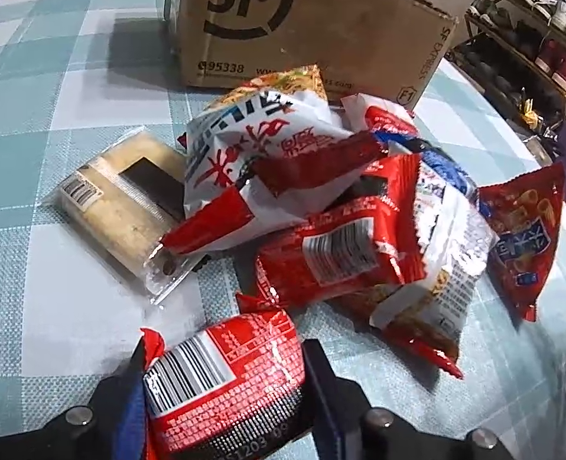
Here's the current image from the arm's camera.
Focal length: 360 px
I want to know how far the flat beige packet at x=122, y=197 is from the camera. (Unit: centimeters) about 14.7 centimeters
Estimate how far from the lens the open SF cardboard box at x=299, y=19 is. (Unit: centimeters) about 21.0 centimeters
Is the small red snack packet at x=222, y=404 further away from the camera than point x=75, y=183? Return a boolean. false
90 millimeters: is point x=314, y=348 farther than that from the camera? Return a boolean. true
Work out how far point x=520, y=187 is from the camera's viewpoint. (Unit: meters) about 0.207 meters
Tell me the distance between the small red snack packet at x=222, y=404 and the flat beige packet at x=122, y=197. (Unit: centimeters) about 10.0 centimeters
